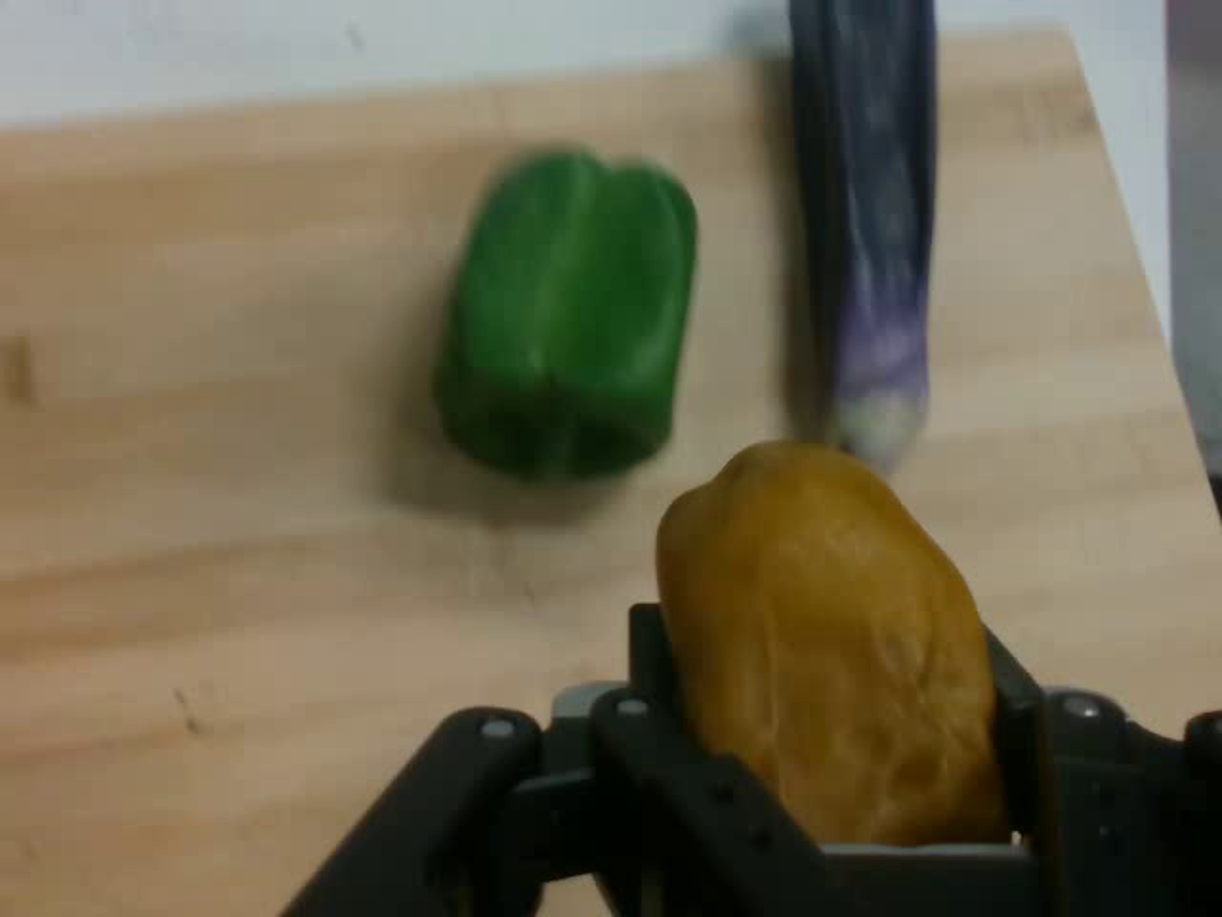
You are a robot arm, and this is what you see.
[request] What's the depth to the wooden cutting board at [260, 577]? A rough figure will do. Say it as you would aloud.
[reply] thirty-two centimetres
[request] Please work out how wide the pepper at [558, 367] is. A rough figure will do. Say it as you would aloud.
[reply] six centimetres
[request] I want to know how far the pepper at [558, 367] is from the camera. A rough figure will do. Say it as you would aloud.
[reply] twenty-nine centimetres
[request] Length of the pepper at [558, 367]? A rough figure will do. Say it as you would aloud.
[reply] nine centimetres
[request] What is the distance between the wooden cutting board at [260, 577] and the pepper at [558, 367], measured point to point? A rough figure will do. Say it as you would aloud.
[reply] ten centimetres
